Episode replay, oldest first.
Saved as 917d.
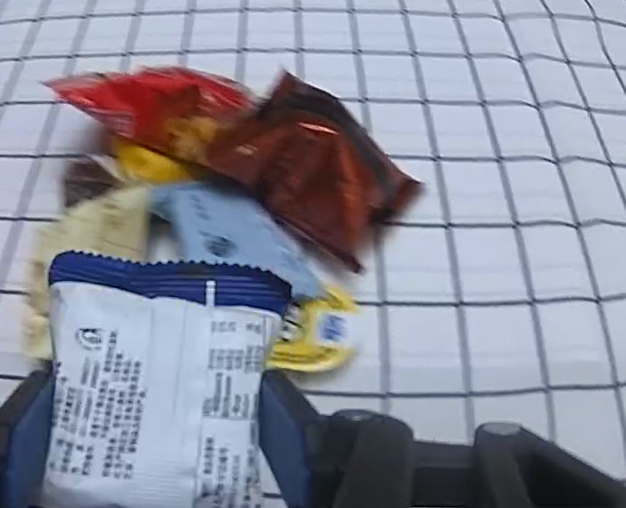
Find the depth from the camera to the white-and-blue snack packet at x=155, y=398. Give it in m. 0.140m
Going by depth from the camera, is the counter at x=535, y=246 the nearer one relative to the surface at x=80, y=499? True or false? False
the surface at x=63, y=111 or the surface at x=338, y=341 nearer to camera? The surface at x=338, y=341
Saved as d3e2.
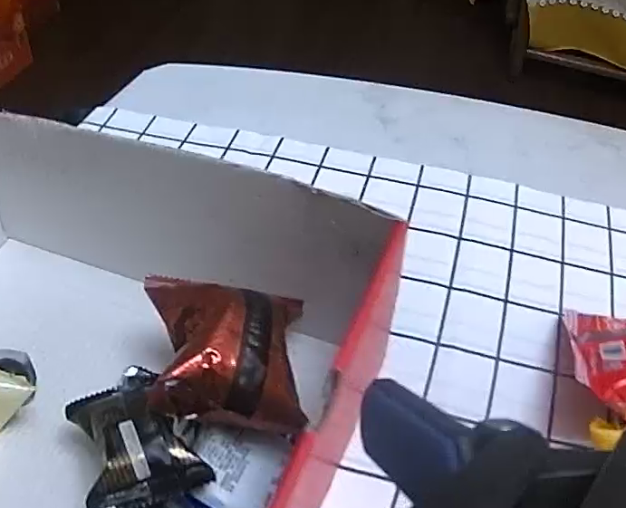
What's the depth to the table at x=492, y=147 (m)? 0.545m
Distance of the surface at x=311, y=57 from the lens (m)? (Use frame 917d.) 0.426m
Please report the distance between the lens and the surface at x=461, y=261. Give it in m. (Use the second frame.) 0.450m
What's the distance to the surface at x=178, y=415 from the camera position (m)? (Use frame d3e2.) 0.300m
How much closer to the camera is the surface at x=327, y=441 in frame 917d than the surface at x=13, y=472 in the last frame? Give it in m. 0.220m
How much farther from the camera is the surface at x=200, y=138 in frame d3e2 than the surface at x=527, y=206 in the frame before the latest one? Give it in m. 0.180m
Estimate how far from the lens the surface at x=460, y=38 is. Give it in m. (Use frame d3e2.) 2.211m
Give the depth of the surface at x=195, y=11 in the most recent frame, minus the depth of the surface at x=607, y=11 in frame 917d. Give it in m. 1.885m
